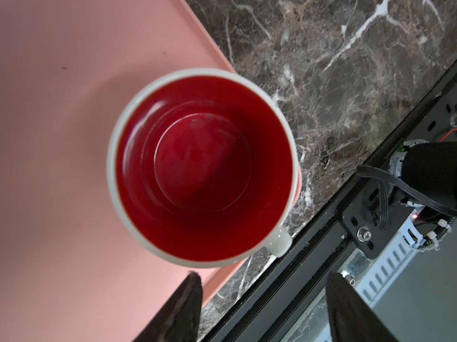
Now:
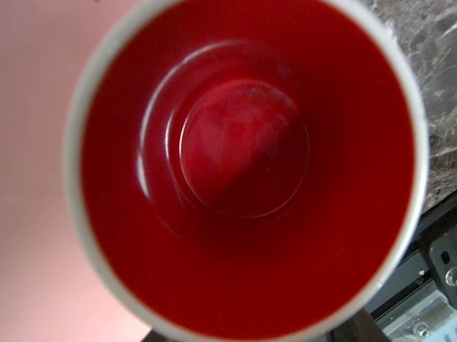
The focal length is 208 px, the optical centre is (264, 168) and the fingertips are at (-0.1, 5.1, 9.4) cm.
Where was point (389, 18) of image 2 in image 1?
[285, 63]
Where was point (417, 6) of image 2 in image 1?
[302, 54]
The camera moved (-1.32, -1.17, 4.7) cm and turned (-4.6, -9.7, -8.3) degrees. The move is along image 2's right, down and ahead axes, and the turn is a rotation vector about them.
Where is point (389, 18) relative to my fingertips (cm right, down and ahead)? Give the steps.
In image 1: (285, 63)
Lens distortion: small
Corrected for the turn = (285, 63) rotated by (4.6, 9.7, 8.3) degrees = (341, 44)
Shift in x = 341 − 389 = -48 px
Pixels from centre = 341 − 264 = 77 px
Depth = (focal length × move right − pixels from centre × move ahead) / shift = (208 × (-1.32) − 77 × 4.7) / (-48) = (-274.56 − 361.9) / (-48) = -636.46 / (-48) = 13.3 cm
Right of the camera ≈ 8.1 cm
Down from the camera ≈ -9.1 cm
From the fingertips = (right, down, depth) − fingertips = (8.1, -9.1, 13.3) − (-0.1, 5.1, 9.4) = (8.2, -14.2, 3.9) cm
Would closing now pinch that exact spot? no
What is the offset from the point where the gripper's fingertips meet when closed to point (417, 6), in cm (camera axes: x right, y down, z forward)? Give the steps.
In image 1: (302, 54)
Lens distortion: small
Corrected for the turn = (302, 54) rotated by (4.6, 9.7, 8.3) degrees = (362, 34)
Shift in x = 362 − 417 = -55 px
Pixels from centre = 362 − 264 = 98 px
Depth = (focal length × move right − pixels from centre × move ahead) / shift = (208 × (-1.32) − 98 × 4.7) / (-55) = (-274.56 − 460.6) / (-55) = -735.16 / (-55) = 13.4 cm
Right of the camera ≈ 9.9 cm
Down from the camera ≈ -9.9 cm
From the fingertips = (right, down, depth) − fingertips = (9.9, -9.9, 13.4) − (-0.1, 5.1, 9.4) = (10.0, -15.0, 4.0) cm
Would closing now pinch that exact spot? no
